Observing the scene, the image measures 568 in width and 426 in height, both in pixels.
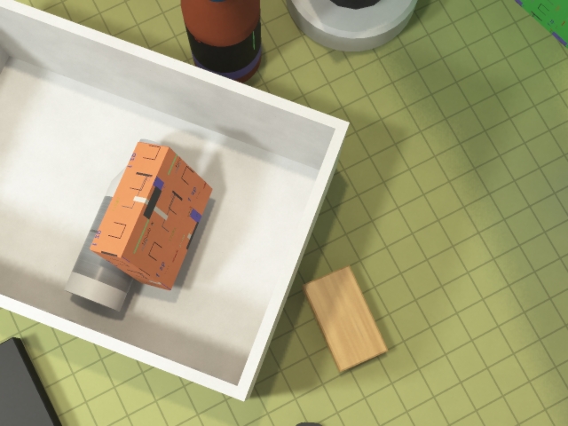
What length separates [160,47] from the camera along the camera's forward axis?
2.299 feet

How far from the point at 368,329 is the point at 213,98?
212 millimetres

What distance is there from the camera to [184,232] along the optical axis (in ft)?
2.041

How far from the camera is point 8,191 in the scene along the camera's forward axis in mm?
670

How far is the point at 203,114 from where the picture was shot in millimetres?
646

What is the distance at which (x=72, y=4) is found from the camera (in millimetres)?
708

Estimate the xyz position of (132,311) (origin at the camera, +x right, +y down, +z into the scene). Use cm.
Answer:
(-12.0, 7.8, 65.1)

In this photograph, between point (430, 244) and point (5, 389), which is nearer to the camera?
point (5, 389)

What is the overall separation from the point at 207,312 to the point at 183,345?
0.032 m

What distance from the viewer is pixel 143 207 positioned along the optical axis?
22.63 inches

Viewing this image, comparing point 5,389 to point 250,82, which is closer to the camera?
point 5,389

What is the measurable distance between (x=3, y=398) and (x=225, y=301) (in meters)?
0.183

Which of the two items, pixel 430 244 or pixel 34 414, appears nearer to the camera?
pixel 34 414

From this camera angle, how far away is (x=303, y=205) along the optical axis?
2.201 feet

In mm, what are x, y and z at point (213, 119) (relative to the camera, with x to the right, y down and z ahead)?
(-56, -74, 650)

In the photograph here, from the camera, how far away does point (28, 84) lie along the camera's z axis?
2.260ft

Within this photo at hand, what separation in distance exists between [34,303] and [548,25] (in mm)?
487

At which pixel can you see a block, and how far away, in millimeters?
[344,319], 635 millimeters
